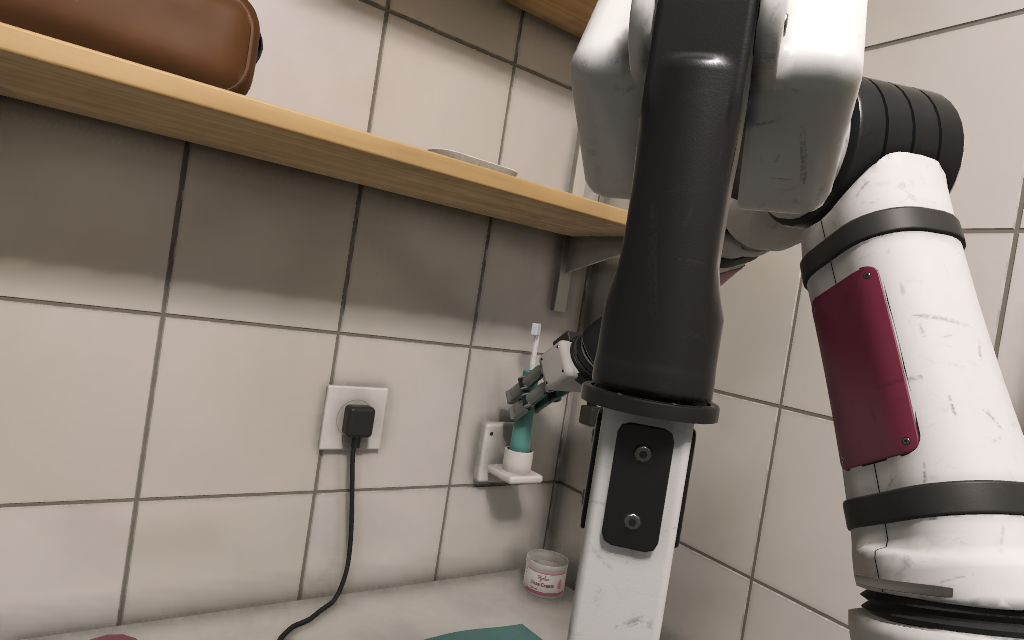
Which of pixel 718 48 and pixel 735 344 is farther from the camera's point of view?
pixel 735 344

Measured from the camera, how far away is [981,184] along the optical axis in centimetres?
60.3

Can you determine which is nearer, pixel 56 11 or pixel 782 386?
pixel 56 11

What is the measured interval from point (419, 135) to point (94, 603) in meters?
0.67

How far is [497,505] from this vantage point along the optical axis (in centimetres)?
98.2

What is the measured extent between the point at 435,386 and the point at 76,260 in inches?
17.67

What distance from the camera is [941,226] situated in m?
0.35

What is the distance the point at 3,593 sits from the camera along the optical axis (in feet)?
2.10

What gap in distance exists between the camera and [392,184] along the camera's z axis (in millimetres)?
761

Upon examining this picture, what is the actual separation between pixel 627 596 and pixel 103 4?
0.61 meters

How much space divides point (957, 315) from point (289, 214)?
2.203ft

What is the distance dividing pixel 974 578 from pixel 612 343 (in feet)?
0.67

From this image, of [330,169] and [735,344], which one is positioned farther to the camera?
[735,344]

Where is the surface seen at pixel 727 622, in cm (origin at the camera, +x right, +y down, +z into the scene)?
(26.3, 36.9, 76.9)

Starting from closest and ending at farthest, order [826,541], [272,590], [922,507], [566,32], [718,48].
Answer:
[718,48], [922,507], [826,541], [272,590], [566,32]

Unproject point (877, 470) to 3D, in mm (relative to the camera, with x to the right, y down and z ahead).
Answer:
(192, 79, 330)

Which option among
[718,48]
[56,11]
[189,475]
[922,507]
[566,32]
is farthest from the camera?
[566,32]

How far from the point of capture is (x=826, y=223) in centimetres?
39.1

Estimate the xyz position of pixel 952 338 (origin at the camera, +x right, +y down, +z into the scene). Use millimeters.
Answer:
(228, 10, 326)

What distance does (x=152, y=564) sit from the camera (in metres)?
0.72

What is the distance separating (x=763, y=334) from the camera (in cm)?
77.3

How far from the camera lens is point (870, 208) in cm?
36.4

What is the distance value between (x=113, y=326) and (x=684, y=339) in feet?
2.18
